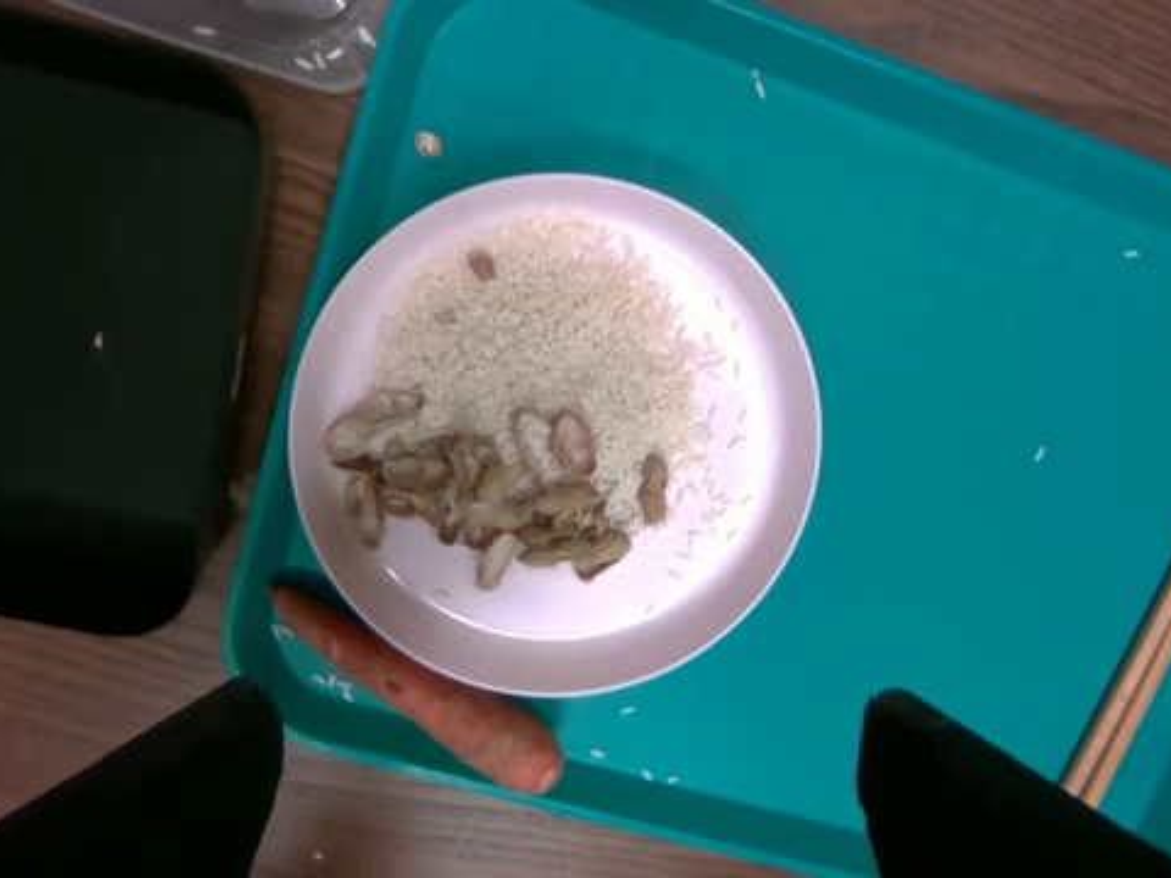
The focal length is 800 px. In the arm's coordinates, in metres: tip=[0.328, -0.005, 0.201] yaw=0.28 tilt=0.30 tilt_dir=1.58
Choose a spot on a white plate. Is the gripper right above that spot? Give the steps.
White plate: pixel (552, 635)
Spot straight below the gripper: (525, 449)
Gap right in the image ≈ 0.010 m
Gap up in the image ≈ -0.076 m
Image right, in the arm's axes = (cos(yaw), sin(yaw)) = (cos(0.28), sin(0.28)) = (0.961, 0.276)
Image up, in the arm's axes = (-sin(yaw), cos(yaw)) = (-0.276, 0.961)
Move = gap right * image right + gap up * image up = 0.010 * (0.961, 0.276) + (-0.076) * (-0.276, 0.961) = (0.031, -0.070) m
New position = tip + move = (0.328, -0.005) + (0.031, -0.070) = (0.359, -0.075) m
Length of the move = sqrt(0.031^2 + (-0.070)^2) = 0.077 m
Lined up (within 0.02 m)? 0.077 >= 0.02, so no
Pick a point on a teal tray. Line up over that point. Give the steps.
Teal tray: pixel (1045, 293)
Spot straight below the gripper: (525, 449)
Gap right in the image ≈ 0.199 m
Gap up in the image ≈ 0.057 m
Image right, in the arm's axes = (cos(yaw), sin(yaw)) = (cos(0.28), sin(0.28)) = (0.961, 0.276)
Image up, in the arm's axes = (-sin(yaw), cos(yaw)) = (-0.276, 0.961)
Move = gap right * image right + gap up * image up = 0.199 * (0.961, 0.276) + 0.057 * (-0.276, 0.961) = (0.176, 0.110) m
New position = tip + move = (0.328, -0.005) + (0.176, 0.110) = (0.504, 0.105) m
Length of the move = sqrt(0.176^2 + 0.110^2) = 0.208 m
Lined up to begin with (within 0.02 m)? 0.208 >= 0.02, so no
